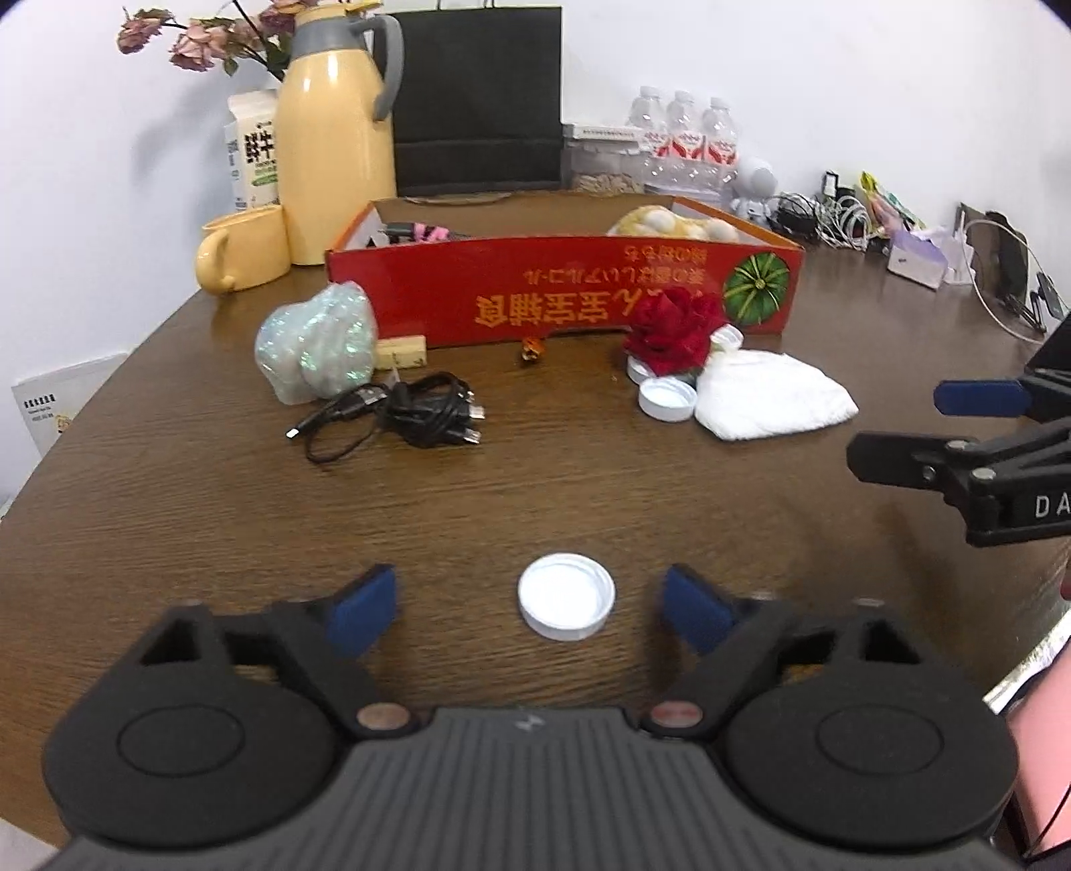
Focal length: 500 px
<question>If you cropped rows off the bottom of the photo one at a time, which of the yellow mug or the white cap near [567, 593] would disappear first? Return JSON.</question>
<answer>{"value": "the white cap"}</answer>
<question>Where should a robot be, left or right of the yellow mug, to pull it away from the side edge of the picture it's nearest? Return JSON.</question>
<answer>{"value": "right"}</answer>
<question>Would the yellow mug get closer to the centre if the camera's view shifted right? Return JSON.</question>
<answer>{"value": "no"}</answer>
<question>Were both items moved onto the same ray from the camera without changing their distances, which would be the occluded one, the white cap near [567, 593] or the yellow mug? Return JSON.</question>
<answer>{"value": "the yellow mug"}</answer>
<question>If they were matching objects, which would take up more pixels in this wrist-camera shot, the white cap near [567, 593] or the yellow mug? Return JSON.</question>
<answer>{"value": "the white cap"}</answer>
